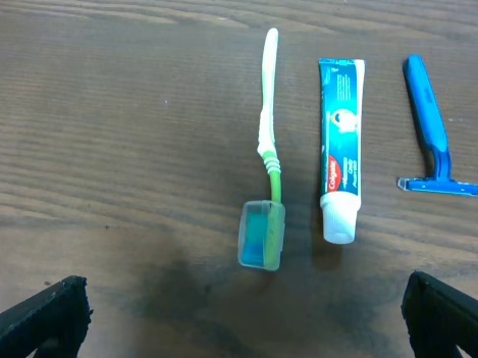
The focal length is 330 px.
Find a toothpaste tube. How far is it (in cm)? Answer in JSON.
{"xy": [341, 71], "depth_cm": 23.3}
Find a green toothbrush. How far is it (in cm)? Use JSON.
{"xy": [262, 218], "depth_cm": 18.0}
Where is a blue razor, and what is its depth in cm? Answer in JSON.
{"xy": [438, 184], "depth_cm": 19.3}
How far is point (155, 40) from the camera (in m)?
0.269
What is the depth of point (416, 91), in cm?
22.6
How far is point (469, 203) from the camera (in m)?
0.195
